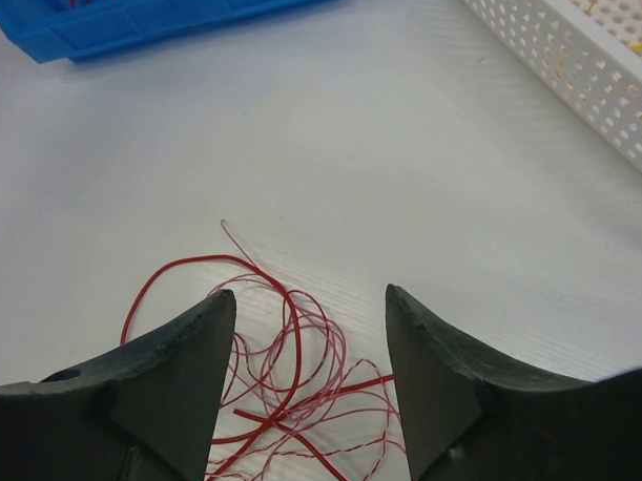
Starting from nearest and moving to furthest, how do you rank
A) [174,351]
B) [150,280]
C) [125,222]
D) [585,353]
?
[174,351]
[585,353]
[150,280]
[125,222]

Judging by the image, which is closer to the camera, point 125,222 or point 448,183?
point 448,183

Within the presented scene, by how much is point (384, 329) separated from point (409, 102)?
0.17 m

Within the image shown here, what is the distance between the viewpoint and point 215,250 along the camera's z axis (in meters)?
0.31

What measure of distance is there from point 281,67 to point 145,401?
1.081ft

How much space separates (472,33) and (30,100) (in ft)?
1.35

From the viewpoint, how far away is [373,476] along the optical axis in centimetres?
23.9

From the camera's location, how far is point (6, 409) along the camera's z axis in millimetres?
44

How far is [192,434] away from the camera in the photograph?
0.10 metres

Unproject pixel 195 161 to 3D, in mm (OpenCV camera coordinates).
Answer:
(-102, -65, 340)

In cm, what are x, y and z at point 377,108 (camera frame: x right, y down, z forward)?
(4.4, -10.1, 31.9)

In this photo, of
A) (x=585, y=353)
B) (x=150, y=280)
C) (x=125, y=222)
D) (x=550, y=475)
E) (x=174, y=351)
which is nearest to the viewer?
(x=550, y=475)

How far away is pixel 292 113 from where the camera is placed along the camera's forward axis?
0.33 m

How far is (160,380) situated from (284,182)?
0.805ft

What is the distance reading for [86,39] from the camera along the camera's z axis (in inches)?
14.40

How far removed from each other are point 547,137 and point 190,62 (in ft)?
1.00

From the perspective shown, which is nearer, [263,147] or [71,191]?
[263,147]

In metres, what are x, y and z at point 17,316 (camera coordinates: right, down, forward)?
(-0.242, 0.061, 0.328)

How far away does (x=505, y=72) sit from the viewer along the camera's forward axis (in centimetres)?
30.5

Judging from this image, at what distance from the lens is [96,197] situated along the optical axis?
0.35 metres

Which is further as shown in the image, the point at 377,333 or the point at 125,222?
the point at 125,222

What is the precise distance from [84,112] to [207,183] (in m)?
0.16

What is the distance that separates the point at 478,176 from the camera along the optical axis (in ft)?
0.93
